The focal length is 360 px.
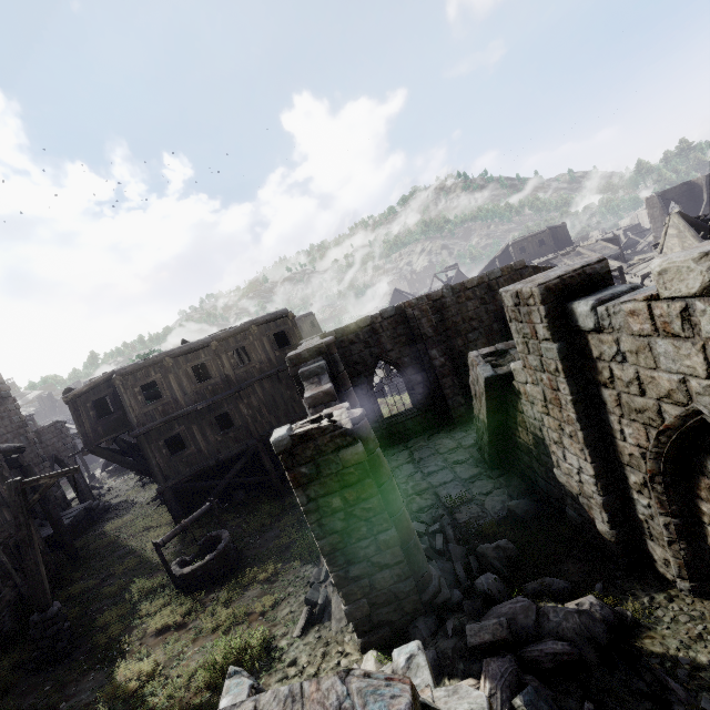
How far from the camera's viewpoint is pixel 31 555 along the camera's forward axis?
934cm

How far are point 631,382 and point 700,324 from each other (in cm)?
147

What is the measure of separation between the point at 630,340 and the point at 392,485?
4.36 m

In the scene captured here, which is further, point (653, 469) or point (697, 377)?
point (653, 469)

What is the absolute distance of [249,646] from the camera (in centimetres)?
741

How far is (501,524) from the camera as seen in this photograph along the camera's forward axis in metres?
9.41

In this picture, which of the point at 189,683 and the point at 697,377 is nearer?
the point at 697,377

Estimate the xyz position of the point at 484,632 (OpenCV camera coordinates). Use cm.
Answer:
(193, 414, 529)

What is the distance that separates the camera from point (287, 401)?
19.7 m

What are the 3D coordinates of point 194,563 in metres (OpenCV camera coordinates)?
(-5.34, 6.93, 11.83)

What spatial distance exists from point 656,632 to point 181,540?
1624 cm

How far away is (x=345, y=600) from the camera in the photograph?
619 cm

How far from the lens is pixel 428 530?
9734 millimetres

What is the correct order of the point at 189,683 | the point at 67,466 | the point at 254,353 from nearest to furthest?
1. the point at 189,683
2. the point at 254,353
3. the point at 67,466

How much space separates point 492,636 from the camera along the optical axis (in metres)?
5.20

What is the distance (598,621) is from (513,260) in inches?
2143

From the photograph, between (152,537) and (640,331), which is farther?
(152,537)

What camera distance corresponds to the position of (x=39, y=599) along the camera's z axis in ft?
30.7

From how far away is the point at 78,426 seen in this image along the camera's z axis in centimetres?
1712

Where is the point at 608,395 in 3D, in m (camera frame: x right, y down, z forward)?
(4.08, 0.65, 5.71)

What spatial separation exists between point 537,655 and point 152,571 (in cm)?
1357

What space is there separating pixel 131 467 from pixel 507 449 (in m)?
17.7

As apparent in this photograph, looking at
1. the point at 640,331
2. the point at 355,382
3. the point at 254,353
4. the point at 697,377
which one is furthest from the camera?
the point at 254,353
